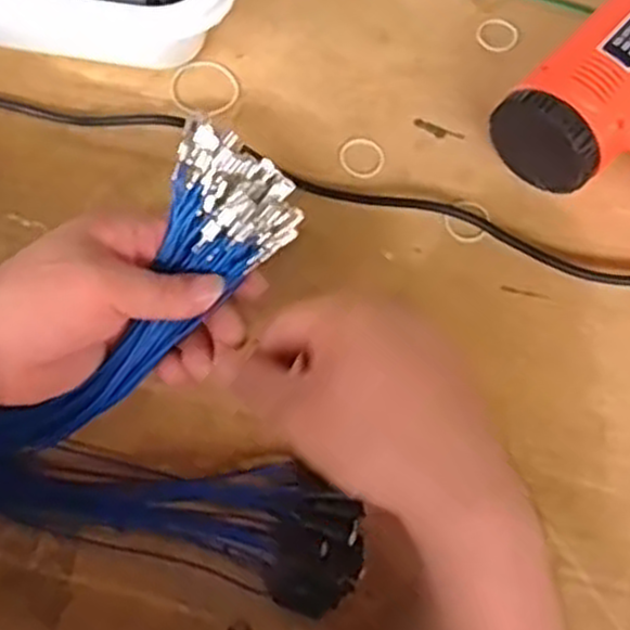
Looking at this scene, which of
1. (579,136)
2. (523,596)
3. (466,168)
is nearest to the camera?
(523,596)

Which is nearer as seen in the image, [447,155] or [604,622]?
[604,622]

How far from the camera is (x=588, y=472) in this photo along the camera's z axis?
0.488 metres

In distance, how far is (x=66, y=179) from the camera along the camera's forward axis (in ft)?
1.823

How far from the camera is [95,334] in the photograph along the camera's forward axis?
0.415 meters

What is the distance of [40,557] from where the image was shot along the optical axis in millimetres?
457

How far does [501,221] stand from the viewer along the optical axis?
1.777ft

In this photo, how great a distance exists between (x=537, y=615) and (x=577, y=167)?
273mm

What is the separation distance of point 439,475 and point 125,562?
0.614 ft

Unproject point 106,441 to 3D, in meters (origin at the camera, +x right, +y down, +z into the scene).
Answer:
(-0.115, 0.068, 0.485)

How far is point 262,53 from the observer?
59.5 centimetres

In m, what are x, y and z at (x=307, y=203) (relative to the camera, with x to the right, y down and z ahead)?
(-0.005, -0.073, 0.550)

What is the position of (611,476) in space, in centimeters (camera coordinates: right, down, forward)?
(16.1, 8.6, 48.7)

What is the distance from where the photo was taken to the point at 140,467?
1.572 ft

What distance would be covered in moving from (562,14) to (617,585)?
15.29 inches

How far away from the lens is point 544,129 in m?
0.508

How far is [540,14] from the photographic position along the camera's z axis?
2.023 ft

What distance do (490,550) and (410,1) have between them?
0.417 m

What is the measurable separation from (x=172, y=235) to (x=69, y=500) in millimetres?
152

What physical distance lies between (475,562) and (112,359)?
21.0 cm

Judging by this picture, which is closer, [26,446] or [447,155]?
[26,446]

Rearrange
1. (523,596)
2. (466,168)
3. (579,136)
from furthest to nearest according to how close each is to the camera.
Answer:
(466,168) > (579,136) > (523,596)
